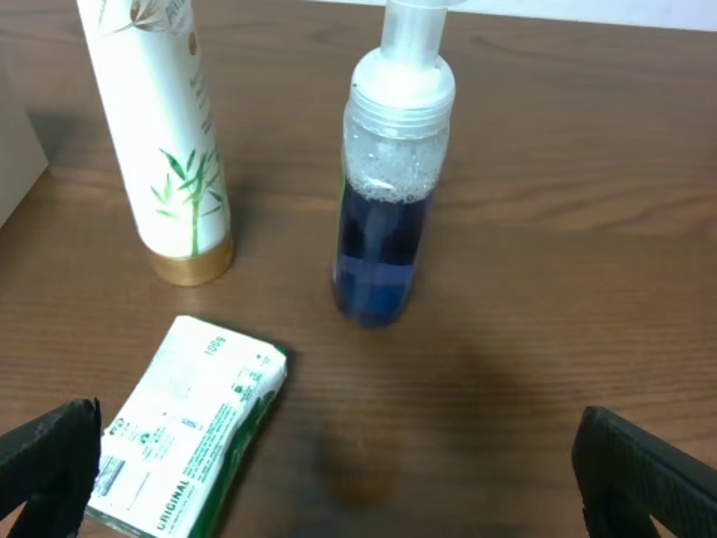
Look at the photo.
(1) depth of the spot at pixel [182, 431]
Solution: Maybe 18.4 cm.
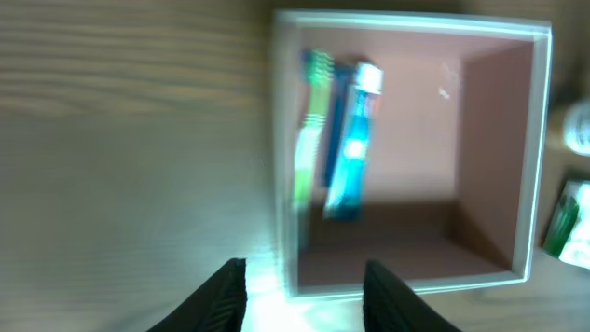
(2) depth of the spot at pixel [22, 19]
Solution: Maybe 23.9 cm.
